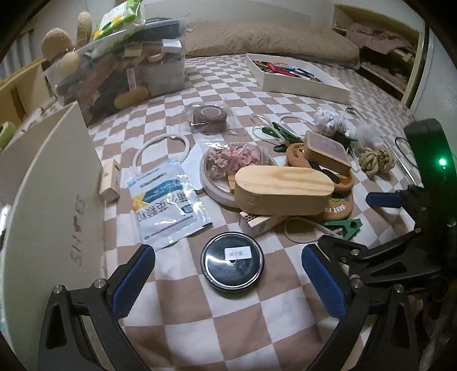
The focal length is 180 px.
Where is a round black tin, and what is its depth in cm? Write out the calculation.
Location: (232, 265)
Edges: (200, 262), (264, 262)
Span in pixels = 264 - 200 = 64 px
Real span ≈ 4.8 cm
Depth = focal length * real span / span in pixels = 180 * 4.8 / 64 = 13.5 cm
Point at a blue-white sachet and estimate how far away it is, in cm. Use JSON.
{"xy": [166, 200], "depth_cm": 16.5}
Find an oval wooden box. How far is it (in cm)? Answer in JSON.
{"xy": [284, 190], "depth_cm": 13.4}
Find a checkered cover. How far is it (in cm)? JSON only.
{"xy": [234, 320], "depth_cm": 11.0}
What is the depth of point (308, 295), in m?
0.119
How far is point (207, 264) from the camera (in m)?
0.124
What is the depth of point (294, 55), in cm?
68.0
